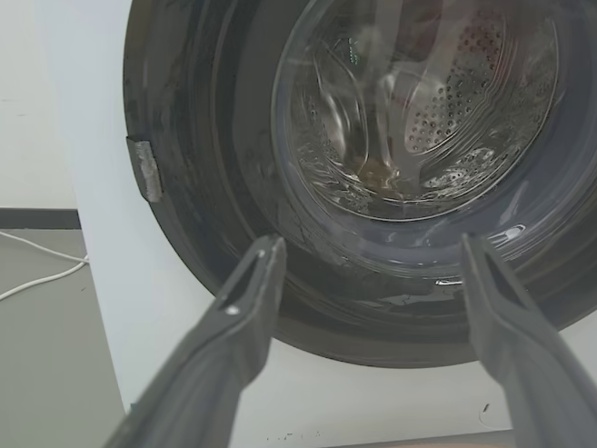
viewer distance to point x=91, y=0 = 31.8 cm
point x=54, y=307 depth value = 91.6 cm
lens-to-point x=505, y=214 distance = 44.4 cm
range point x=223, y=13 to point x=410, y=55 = 16.6 cm
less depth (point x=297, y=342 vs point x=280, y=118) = Point x=280, y=118
